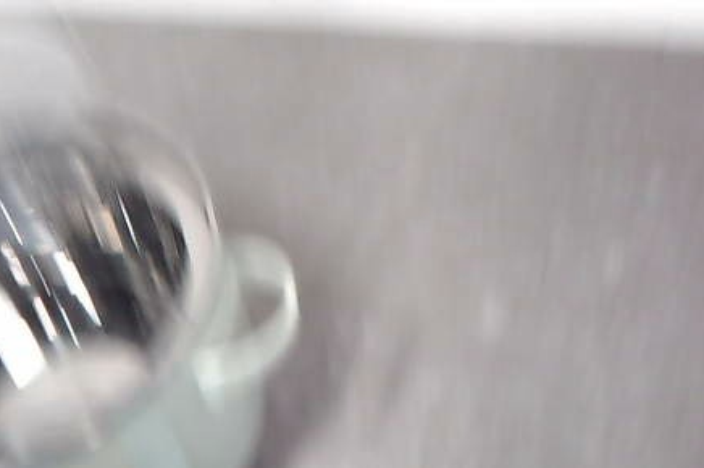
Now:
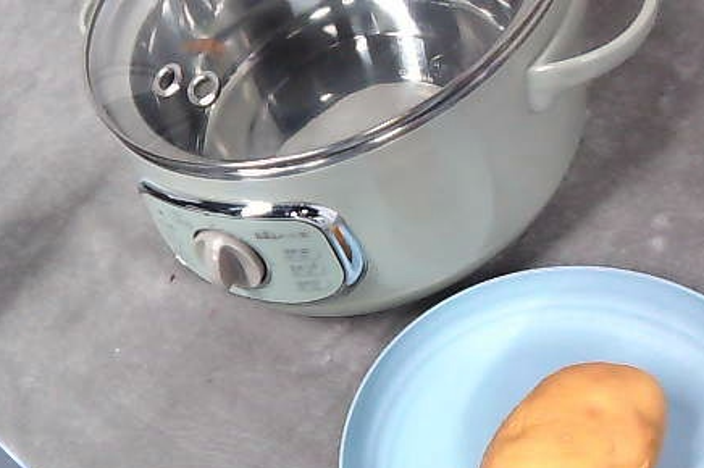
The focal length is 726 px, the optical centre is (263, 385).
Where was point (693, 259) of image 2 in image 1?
out of view
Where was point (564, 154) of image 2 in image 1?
[250, 424]
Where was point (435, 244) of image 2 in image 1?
out of view
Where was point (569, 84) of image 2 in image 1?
[236, 377]
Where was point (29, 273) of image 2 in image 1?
out of view
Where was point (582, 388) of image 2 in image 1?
out of view
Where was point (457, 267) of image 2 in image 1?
out of view
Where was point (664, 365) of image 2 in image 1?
out of view
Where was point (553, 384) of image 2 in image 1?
out of view
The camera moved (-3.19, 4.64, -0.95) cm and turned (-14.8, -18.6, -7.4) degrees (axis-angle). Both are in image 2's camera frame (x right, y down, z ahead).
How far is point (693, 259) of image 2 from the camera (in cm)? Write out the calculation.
Match in image 1: out of view, so can't triangulate
Depth by eye ≈ 36.7 cm
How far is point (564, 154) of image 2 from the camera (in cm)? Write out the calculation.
Match in image 1: (250, 424)
Lens distortion: small
Without the rotation = (250, 424) rotated by (14.8, 18.6, 7.4) degrees = (503, 244)
Disparity in y = 244 - 154 = 90 px
Pixels from centre = 244 - 385 = -141 px
Depth = (focal length × move down - pixels from centre × move ahead) / disparity = (726 × 4.64 - (-141) × (-0.95)) / 90 = (3368.64 - 133.95) / 90 = 3234.69 / 90 = 35.9 cm
